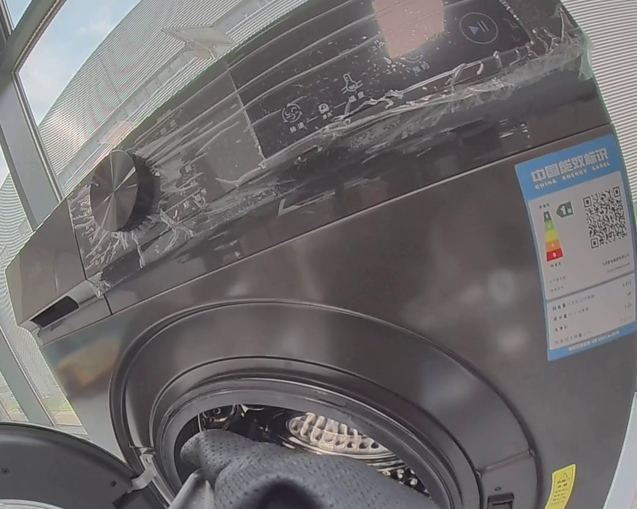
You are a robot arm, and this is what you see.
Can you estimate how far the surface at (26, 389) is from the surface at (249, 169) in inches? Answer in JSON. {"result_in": 102.8}
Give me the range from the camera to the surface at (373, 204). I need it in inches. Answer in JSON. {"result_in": 6.7}
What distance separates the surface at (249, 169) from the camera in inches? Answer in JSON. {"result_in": 6.7}
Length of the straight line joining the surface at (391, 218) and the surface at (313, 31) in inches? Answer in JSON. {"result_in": 4.3}
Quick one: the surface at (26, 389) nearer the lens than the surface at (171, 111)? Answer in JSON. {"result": false}
